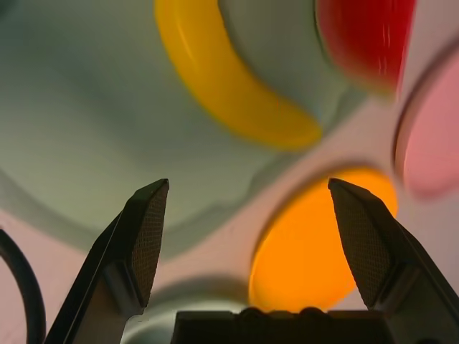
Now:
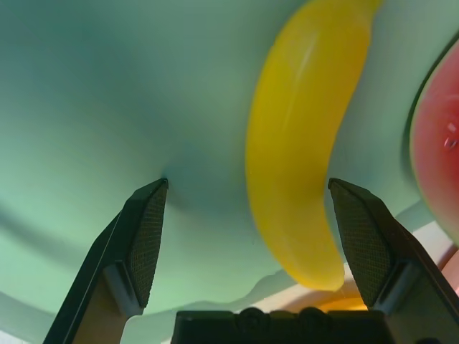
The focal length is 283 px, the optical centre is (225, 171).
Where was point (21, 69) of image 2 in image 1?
[49, 70]
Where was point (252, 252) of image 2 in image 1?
[243, 164]
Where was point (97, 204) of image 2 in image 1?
[123, 153]
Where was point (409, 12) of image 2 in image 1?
out of view
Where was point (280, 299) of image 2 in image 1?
[278, 198]
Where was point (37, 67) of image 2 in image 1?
[59, 66]
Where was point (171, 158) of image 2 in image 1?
[163, 105]
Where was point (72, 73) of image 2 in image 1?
[81, 63]
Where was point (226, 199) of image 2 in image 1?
[211, 126]
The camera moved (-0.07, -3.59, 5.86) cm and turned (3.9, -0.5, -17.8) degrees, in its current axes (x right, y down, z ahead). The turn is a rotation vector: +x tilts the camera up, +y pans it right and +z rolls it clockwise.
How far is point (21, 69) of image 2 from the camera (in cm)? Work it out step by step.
Match in image 1: (49, 70)
Lens distortion: small
Without the rotation = (49, 70) rotated by (-3.9, 0.5, 17.8) degrees = (92, 45)
Disparity in x = 92 - 21 = 71 px
Pixels from centre = 92 - 225 = -133 px
Depth = (focal length · move right - pixels from centre · move ahead) / disparity = (283 · (-0.07) - (-133) · 5.86) / 71 = (-19.81 - (-779.38)) / 71 = 759.57 / 71 = 10.7 cm
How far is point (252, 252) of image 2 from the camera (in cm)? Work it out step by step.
Match in image 1: (243, 164)
Lens distortion: small
Without the rotation = (243, 164) rotated by (-3.9, 0.5, 17.8) degrees = (244, 189)
Disparity in y = 189 - 252 = -63 px
Pixels from centre = 189 - 171 = 18 px
Depth = (focal length · move down - pixels from centre · move ahead) / disparity = (283 · (-3.59) - 18 · 5.86) / (-63) = (-1015.97 - 105.48) / (-63) = -1121.45 / (-63) = 17.8 cm
